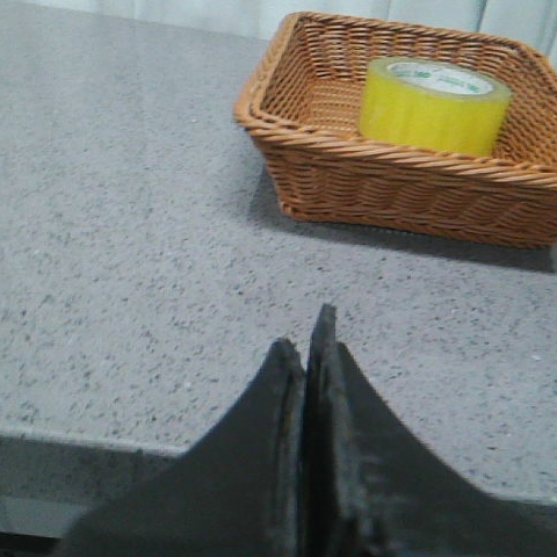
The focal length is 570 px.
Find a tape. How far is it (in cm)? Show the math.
Position in the image: (420, 103)
Endpoints: (363, 93), (504, 116)
Apparent size = sqrt((504 - 363)^2 + (116 - 93)^2) = 143 px
Physical size ≈ 10.6 cm
Distance = focal length * physical size / apparent size = 570 * 10.6 / 143 = 42.3 cm
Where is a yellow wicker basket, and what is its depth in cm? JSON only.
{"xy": [511, 202], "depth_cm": 31.7}
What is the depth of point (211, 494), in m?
0.061
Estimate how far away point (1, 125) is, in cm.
41.5
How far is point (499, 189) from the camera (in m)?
0.305
